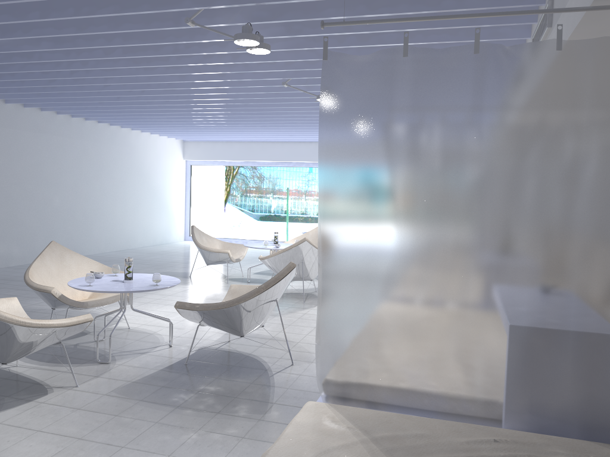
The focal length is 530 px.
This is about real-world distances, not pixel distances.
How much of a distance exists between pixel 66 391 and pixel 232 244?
15.8 ft

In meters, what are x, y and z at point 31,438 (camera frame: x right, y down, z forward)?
(-1.35, 1.04, 2.61)

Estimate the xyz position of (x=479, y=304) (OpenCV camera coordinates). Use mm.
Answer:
(704, 309, 2136)

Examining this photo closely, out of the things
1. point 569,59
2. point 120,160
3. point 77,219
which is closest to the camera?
point 569,59

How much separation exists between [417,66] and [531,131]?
1.68 ft

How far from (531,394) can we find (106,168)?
376 inches

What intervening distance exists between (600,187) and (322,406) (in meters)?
1.36

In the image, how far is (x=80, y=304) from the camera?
4.25 meters

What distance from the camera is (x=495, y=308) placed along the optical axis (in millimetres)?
2114

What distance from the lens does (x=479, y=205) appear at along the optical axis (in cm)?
210

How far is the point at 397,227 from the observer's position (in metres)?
2.19

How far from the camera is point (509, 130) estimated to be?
2027mm

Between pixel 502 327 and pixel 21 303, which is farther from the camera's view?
pixel 21 303

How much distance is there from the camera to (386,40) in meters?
4.18

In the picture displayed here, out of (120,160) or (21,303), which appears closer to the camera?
(21,303)

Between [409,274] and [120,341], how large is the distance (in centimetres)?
299

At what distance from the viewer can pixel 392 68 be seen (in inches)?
85.1

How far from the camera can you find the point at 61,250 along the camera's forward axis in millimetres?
4784

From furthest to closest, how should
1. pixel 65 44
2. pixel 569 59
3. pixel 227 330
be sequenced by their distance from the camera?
pixel 65 44 → pixel 227 330 → pixel 569 59

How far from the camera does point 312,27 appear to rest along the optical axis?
13.1 ft

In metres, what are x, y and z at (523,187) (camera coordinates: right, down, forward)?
(0.84, -0.16, 2.03)

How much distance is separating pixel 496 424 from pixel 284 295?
179 inches

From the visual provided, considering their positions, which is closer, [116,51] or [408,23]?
[408,23]
